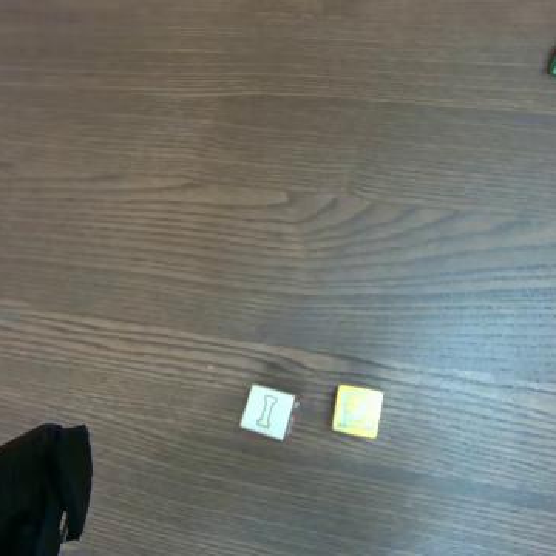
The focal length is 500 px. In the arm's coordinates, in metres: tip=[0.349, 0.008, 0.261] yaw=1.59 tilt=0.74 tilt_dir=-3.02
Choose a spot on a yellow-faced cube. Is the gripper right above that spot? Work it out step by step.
Yellow-faced cube: at (359, 400)
Spot straight below the gripper: (349, 432)
Offset right in the picture ≈ 0.006 m
Offset up in the picture ≈ 0.020 m
Picture right, in the arm's axes = (cos(yaw), sin(yaw)) = (cos(1.59), sin(1.59)) = (-0.019, 1.000)
Picture up, in the arm's axes = (-sin(yaw), cos(yaw)) = (-1.000, -0.019)
Move = offset right × picture right + offset up × picture up = 0.006 × (-0.019, 1.000) + 0.020 × (-1.000, -0.019) = (-0.020, 0.006) m
New position = tip + move = (0.349, 0.008) + (-0.020, 0.006) = (0.329, 0.014) m
Distance to move = √((-0.020)² + 0.006²) = 0.021 m
Lined up (within 0.02 m)? 0.021 ≥ 0.02, so no
